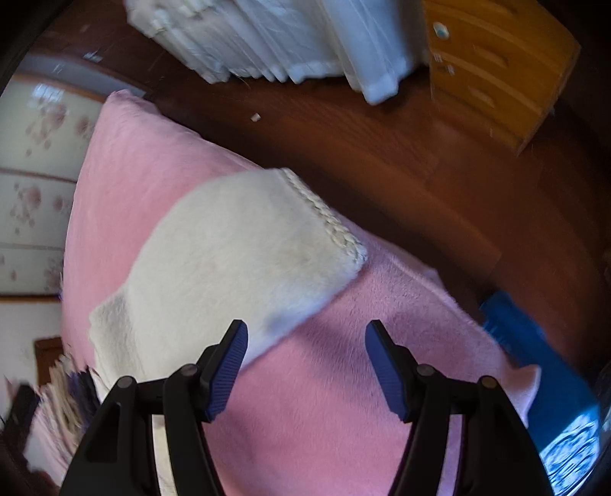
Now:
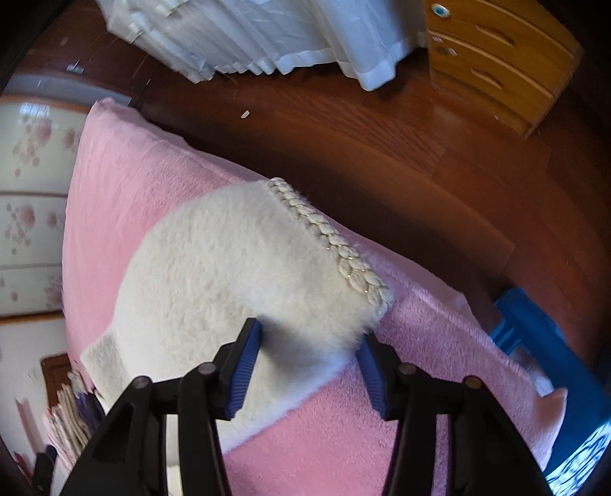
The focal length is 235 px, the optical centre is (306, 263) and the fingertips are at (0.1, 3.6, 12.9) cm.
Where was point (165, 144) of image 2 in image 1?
[190, 135]
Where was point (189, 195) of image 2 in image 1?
[214, 175]
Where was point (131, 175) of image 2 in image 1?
[161, 157]
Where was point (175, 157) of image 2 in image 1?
[201, 146]
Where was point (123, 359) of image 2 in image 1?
[131, 318]
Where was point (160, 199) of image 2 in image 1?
[188, 177]
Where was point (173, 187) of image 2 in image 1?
[200, 168]
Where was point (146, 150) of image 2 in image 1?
[174, 138]
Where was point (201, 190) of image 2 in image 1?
[224, 172]
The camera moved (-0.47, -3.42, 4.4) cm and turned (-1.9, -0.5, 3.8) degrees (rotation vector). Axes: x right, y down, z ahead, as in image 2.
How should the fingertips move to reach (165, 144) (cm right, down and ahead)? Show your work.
Same point in image 1: (190, 135)
Lens distortion: too large to triangulate
Estimated depth ≈ 19.8 cm
Right of the camera ≈ -15.4 cm
Down from the camera ≈ -13.0 cm
Offset = (right, down, depth) - fingertips = (-15.4, -13.0, 19.8) - (0.1, 3.6, 12.9) = (-15.5, -16.6, 6.9) cm
Would the fingertips close on that exact spot? no
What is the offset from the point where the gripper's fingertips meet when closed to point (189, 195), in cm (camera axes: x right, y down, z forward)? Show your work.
Same point in image 1: (214, 175)
Lens distortion: too large to triangulate
Estimated depth ≈ 15.3 cm
Right of the camera ≈ -8.7 cm
Down from the camera ≈ -5.0 cm
Offset = (right, down, depth) - fingertips = (-8.7, -5.0, 15.3) - (0.1, 3.6, 12.9) = (-8.8, -8.6, 2.4) cm
Would the fingertips close on that exact spot? no
